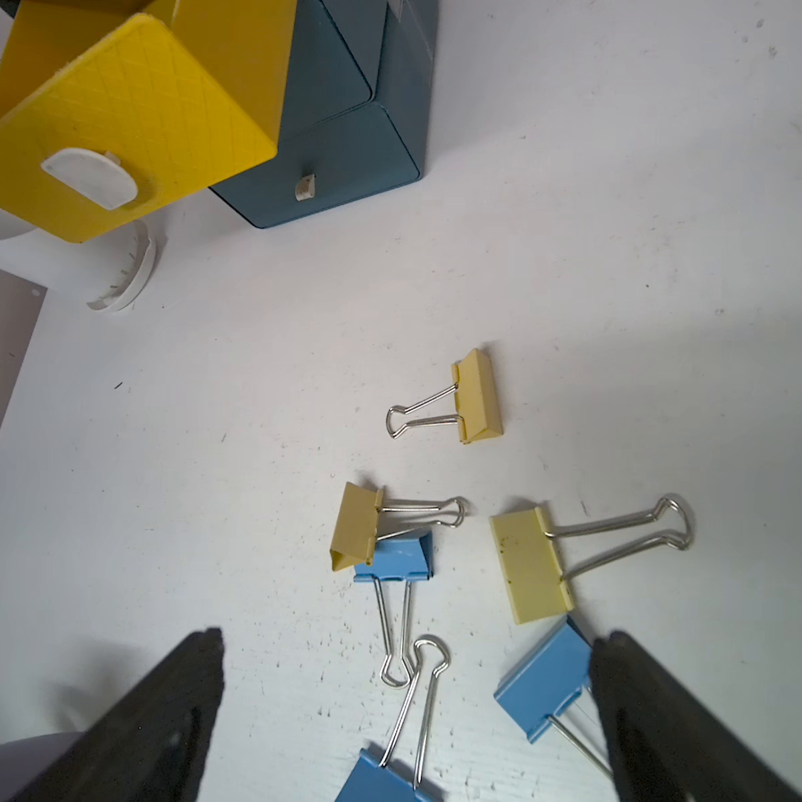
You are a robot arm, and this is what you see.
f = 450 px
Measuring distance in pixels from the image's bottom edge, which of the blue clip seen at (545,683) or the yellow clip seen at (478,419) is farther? The yellow clip
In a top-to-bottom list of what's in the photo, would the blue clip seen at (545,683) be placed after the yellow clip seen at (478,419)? Yes
